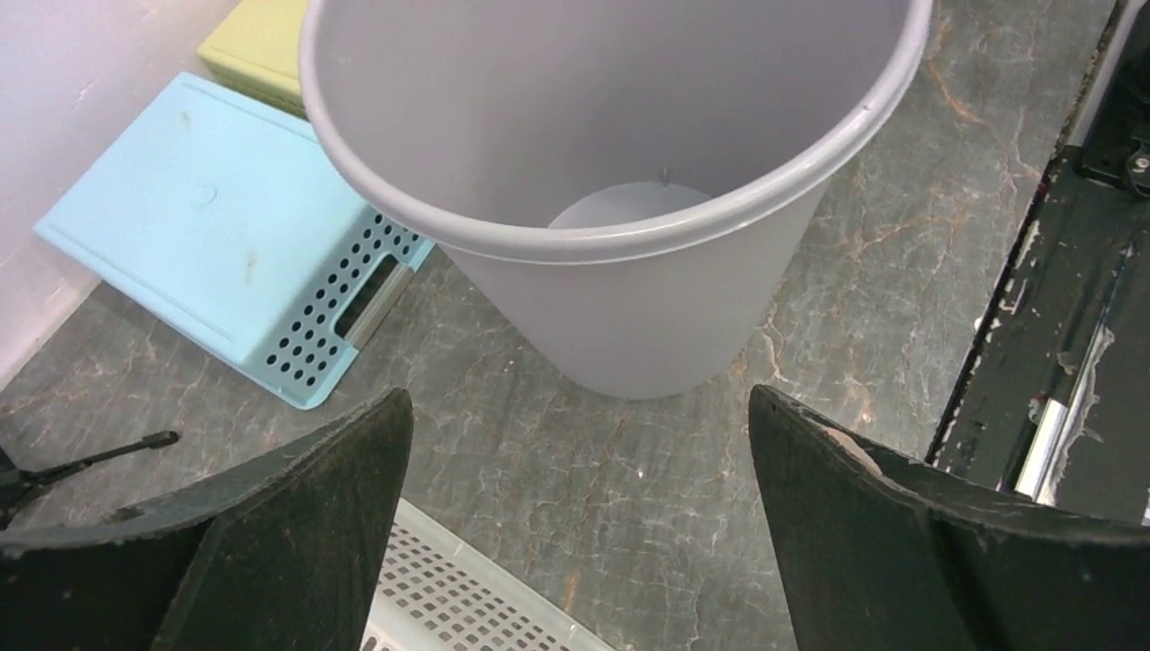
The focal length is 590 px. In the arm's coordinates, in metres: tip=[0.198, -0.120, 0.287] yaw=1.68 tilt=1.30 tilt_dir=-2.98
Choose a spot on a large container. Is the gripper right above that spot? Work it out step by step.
Large container: pixel (605, 141)
Spot straight below the gripper: (659, 513)
Error right in the image: about -0.021 m
Error up in the image: about 0.274 m
Image right, in the arm's axes = (cos(yaw), sin(yaw)) = (cos(1.68), sin(1.68)) = (-0.109, 0.994)
Image up, in the arm's axes = (-sin(yaw), cos(yaw)) = (-0.994, -0.109)
Move = error right * image right + error up * image up = -0.021 * (-0.109, 0.994) + 0.274 * (-0.994, -0.109) = (-0.270, -0.051) m
New position = tip + move = (0.198, -0.120) + (-0.270, -0.051) = (-0.072, -0.171) m
Length of the move = sqrt((-0.270)^2 + (-0.051)^2) = 0.275 m
Lined up (within 0.02 m)? 0.275 >= 0.02, so no
